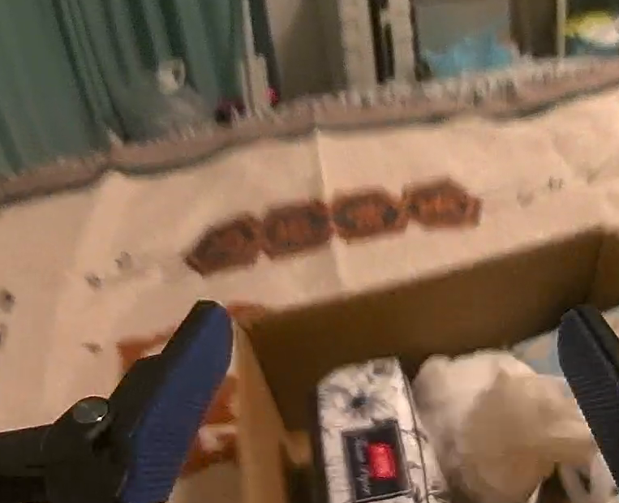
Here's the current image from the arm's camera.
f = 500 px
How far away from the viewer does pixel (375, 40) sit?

approximately 1.604 meters

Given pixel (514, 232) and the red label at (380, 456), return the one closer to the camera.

the red label at (380, 456)

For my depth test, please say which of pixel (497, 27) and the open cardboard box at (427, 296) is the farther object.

pixel (497, 27)

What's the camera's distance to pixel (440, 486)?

approximately 0.191 meters

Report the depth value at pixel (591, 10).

approximately 1.745 meters

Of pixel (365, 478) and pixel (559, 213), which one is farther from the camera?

pixel (559, 213)

